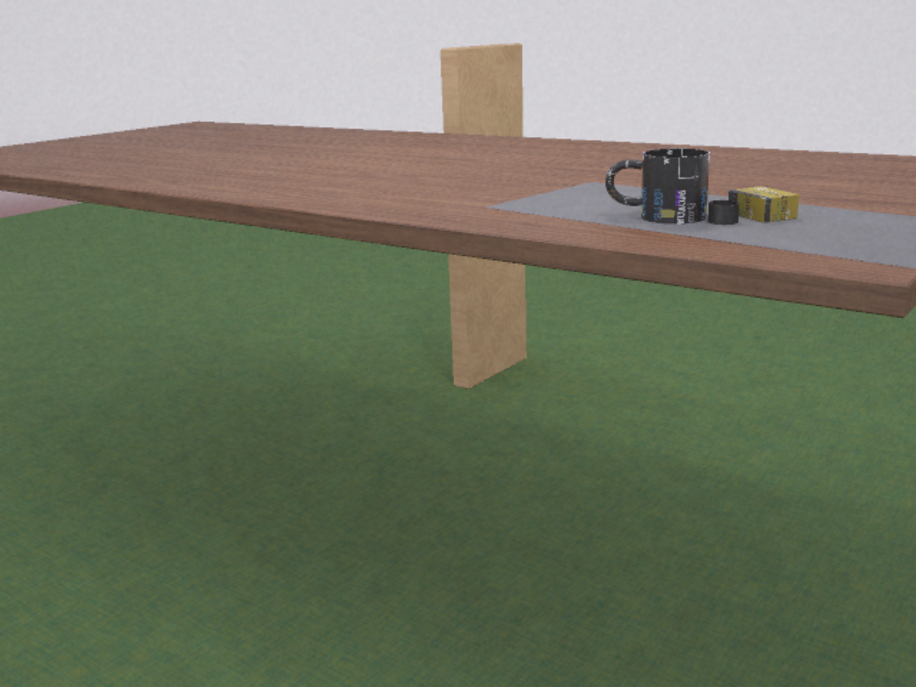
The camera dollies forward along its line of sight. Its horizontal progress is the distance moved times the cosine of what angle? 19 degrees
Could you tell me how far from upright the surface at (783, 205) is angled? 1 degree
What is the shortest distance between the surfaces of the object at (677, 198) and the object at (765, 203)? 2.9cm
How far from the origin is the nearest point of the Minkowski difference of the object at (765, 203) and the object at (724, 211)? 1.7cm
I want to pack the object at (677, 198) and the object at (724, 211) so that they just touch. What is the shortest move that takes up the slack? 0.5cm
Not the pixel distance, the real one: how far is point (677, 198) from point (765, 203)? 9.3cm
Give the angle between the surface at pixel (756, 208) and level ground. 90 degrees
